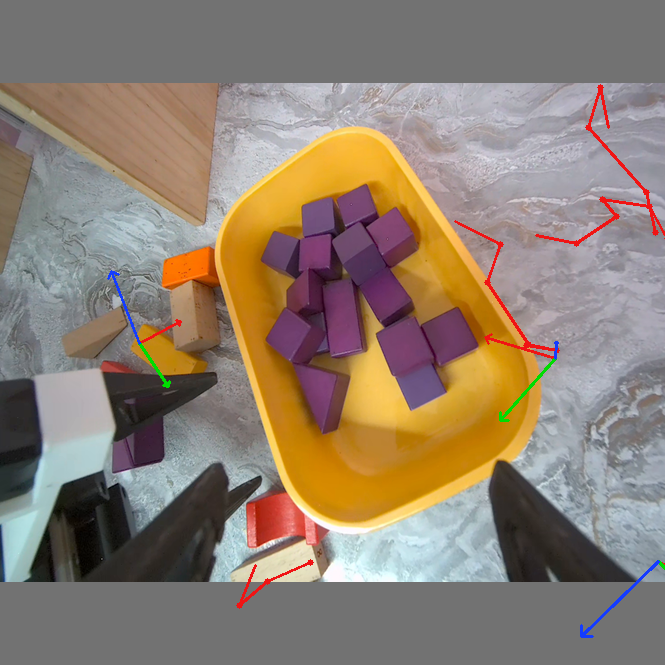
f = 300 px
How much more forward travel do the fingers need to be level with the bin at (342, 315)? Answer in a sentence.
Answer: The forward distance from the fingertips along the tool axis to the bin at (342, 315) is 15.9 centimetres.
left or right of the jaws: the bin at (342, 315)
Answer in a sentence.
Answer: Compared with the jaws, the bin at (342, 315) is off to the left.
